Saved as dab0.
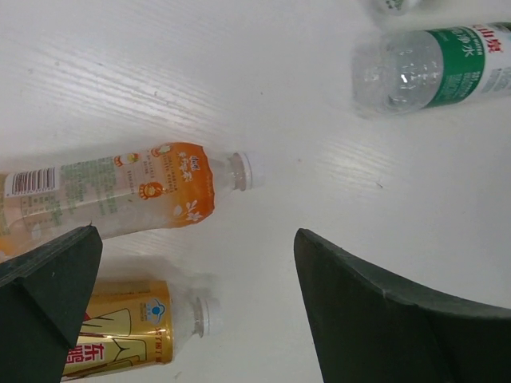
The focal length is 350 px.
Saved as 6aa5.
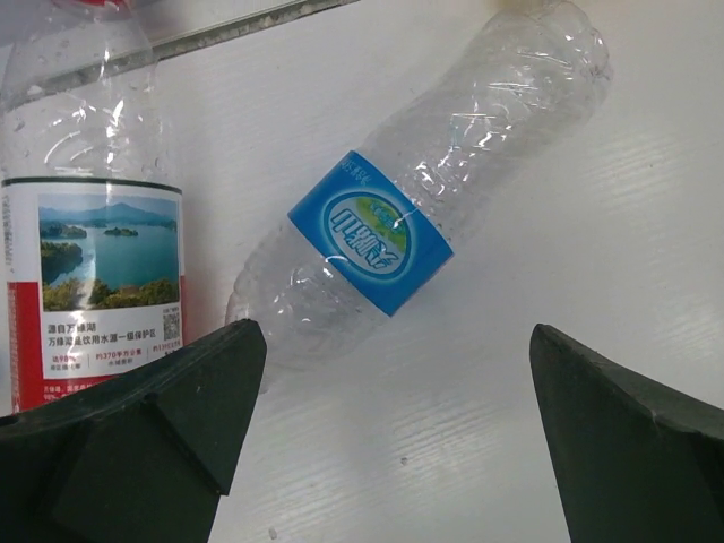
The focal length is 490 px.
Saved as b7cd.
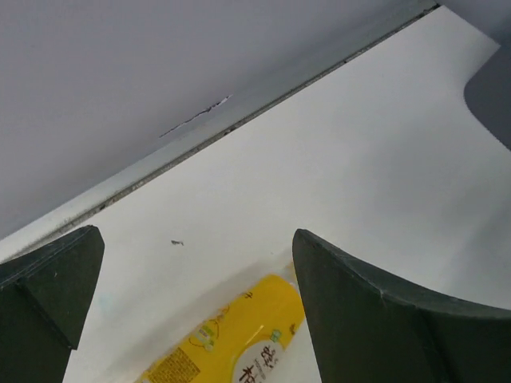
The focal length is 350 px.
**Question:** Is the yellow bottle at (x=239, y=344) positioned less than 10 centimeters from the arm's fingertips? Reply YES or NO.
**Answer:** NO.

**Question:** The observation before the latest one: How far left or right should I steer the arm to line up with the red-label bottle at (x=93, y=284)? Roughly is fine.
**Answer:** Left: 11 centimeters.

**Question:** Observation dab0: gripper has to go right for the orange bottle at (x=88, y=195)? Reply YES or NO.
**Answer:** NO.

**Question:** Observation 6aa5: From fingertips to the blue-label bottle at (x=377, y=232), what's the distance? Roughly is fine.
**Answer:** 5 centimeters.

